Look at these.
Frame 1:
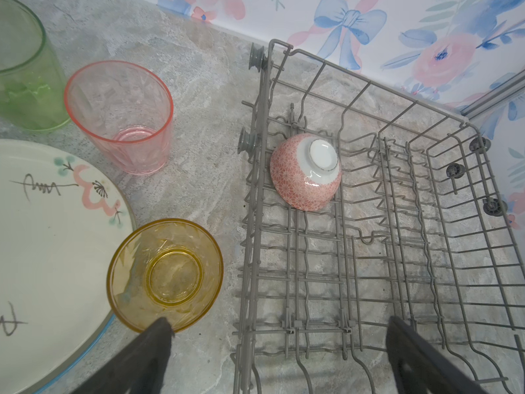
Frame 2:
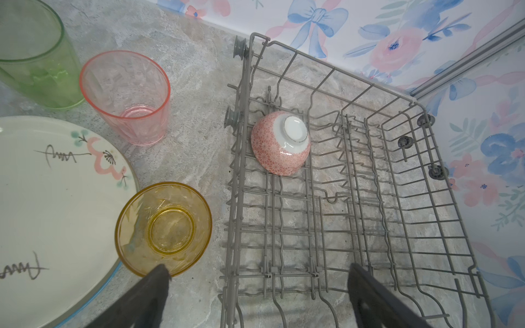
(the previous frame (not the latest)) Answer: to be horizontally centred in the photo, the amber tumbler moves right.
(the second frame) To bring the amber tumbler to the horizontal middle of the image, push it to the right.
